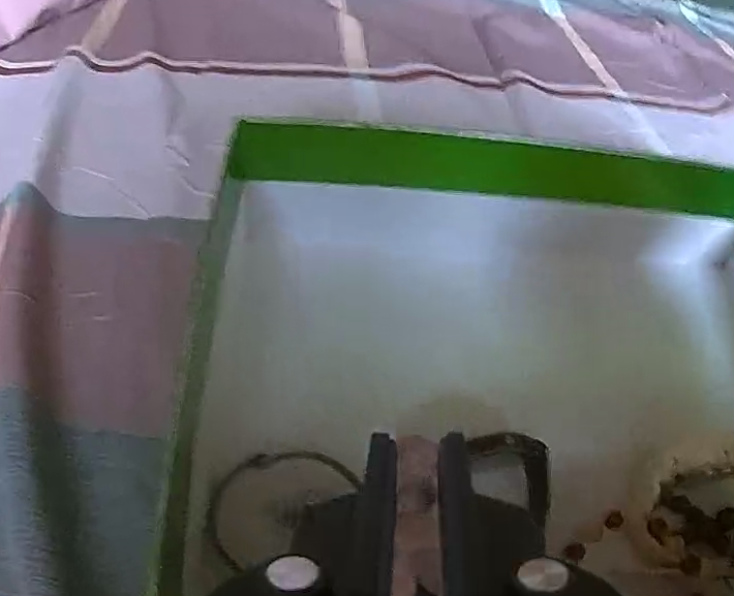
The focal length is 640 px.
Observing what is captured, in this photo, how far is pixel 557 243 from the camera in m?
0.31

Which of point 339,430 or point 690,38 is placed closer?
point 339,430

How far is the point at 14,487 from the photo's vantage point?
206 millimetres

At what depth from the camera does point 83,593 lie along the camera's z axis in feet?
0.64

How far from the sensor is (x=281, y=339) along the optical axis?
0.28m

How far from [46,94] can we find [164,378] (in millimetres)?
242

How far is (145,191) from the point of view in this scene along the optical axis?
33.0 centimetres

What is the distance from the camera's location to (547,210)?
296 mm

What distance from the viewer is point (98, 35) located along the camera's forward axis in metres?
0.43

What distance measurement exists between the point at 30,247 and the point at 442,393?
0.690 feet

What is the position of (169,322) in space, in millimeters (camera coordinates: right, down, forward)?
(-90, 11, 279)

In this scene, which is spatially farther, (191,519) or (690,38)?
(690,38)

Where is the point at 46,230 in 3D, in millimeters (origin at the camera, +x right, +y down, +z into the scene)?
(-167, -34, 299)

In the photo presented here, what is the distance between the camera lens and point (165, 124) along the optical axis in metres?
0.37

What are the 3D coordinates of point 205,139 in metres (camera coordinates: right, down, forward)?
(-0.097, -0.093, 0.362)

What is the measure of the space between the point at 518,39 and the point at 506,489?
388 millimetres

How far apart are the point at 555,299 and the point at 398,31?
0.28 metres

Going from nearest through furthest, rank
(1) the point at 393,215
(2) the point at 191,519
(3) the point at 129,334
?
1. (2) the point at 191,519
2. (3) the point at 129,334
3. (1) the point at 393,215

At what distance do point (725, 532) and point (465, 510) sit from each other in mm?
185

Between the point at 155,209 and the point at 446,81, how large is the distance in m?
0.22

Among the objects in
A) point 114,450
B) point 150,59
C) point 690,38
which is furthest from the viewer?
point 690,38

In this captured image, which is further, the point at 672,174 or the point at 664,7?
the point at 664,7

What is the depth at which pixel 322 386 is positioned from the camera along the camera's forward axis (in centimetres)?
26.4
